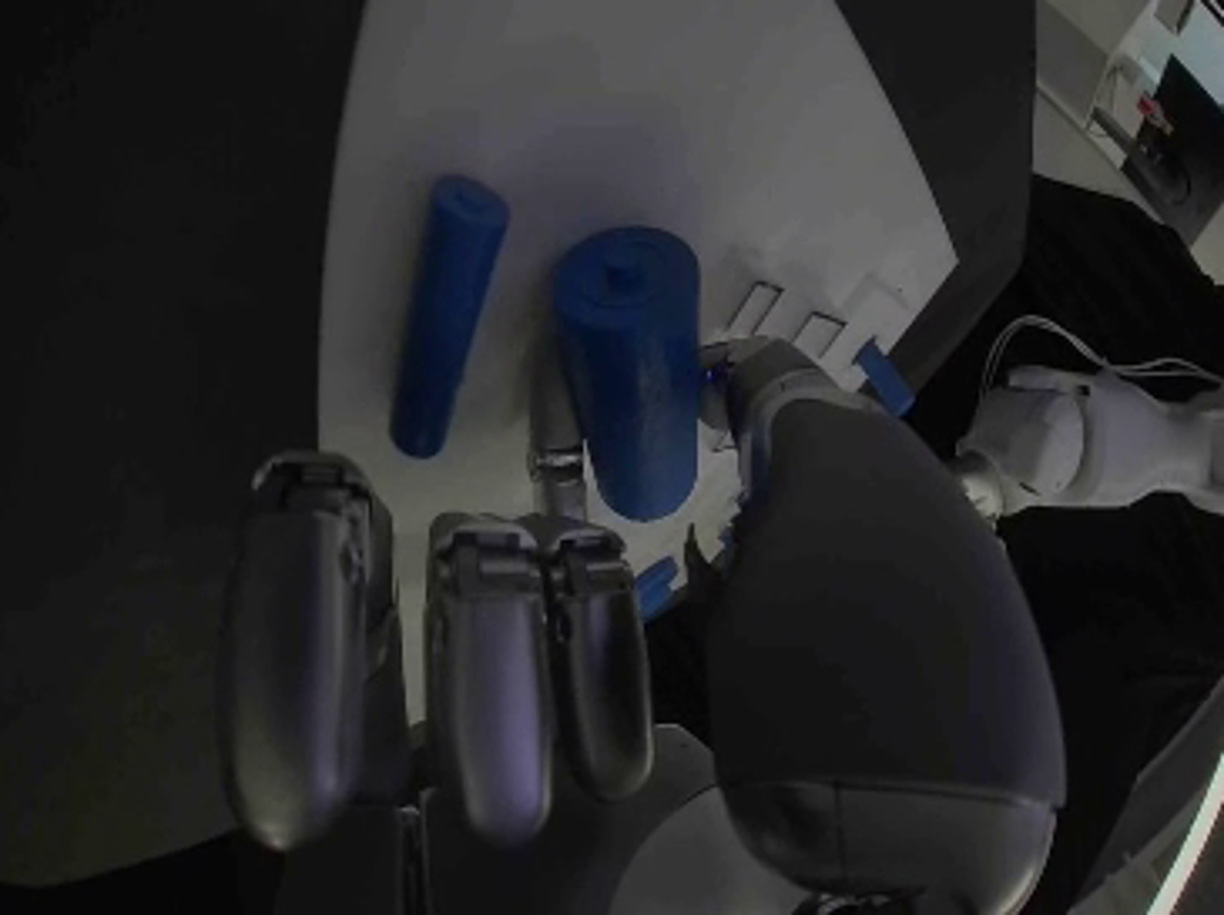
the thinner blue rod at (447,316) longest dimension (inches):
2
